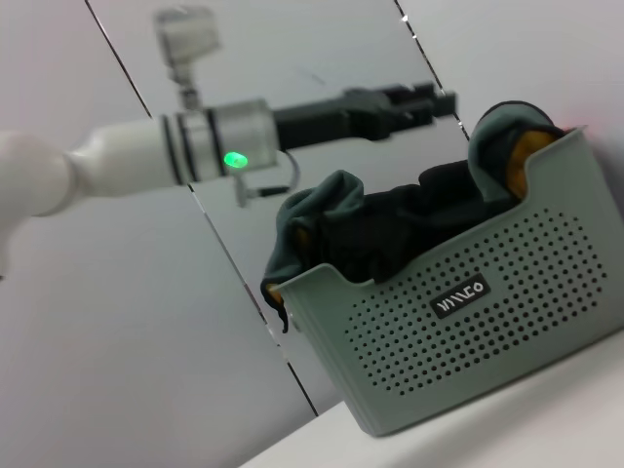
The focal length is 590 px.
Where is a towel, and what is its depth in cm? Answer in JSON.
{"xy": [390, 219], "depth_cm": 58.2}
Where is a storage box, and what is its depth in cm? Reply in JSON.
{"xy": [468, 323], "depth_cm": 57.7}
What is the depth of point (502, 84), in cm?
75.8
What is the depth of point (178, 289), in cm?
80.5
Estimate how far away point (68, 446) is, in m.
0.775
